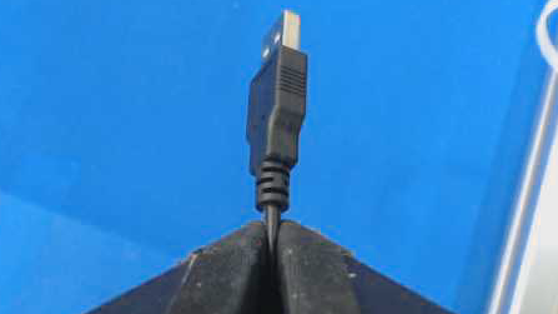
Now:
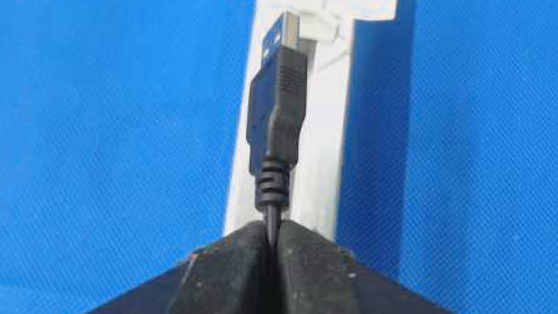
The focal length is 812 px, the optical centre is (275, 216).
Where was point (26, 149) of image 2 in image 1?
[318, 180]
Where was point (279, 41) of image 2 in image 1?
moved
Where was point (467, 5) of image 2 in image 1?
out of view
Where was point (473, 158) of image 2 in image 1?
out of view
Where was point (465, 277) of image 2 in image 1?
out of view
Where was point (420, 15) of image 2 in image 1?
out of view
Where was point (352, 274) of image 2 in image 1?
on the gripper
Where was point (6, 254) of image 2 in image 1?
hidden
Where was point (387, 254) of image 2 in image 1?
out of view
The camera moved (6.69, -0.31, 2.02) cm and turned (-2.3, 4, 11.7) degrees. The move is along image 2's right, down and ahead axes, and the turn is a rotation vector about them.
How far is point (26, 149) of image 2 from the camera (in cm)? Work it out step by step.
In image 1: (318, 180)
Lens distortion: small
Corrected for the turn = (318, 180) rotated by (2.3, -4, -11.7) degrees = (250, 145)
Parallax in x = 250 - 26 = 224 px
Pixels from centre = 250 - 275 = -25 px
Depth = (focal length * move right - pixels from centre * move ahead) / parallax = (812 * 6.69 - (-25) * 2.02) / 224 = (5432.28 - (-50.5)) / 224 = 5482.78 / 224 = 24.5 cm
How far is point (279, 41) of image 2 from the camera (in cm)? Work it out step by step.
In image 1: it moved, so can't triangulate
Depth: about 14.9 cm
